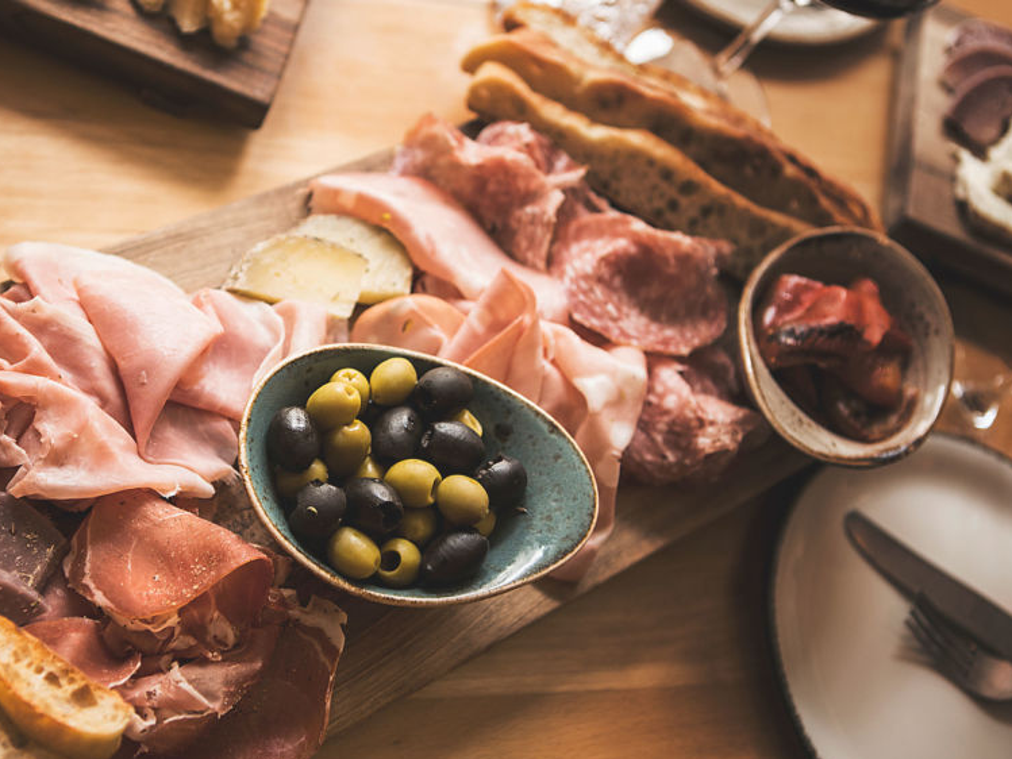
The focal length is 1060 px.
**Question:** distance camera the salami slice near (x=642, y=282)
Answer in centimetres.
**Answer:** The depth is 43.5 centimeters.

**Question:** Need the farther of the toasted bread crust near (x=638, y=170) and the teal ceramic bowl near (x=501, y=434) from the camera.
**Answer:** It's the toasted bread crust.

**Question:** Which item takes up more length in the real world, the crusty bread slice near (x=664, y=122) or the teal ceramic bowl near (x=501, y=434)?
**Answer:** Going with the crusty bread slice.

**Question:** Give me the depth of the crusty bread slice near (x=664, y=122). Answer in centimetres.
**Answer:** About 46.8 centimeters from the camera.

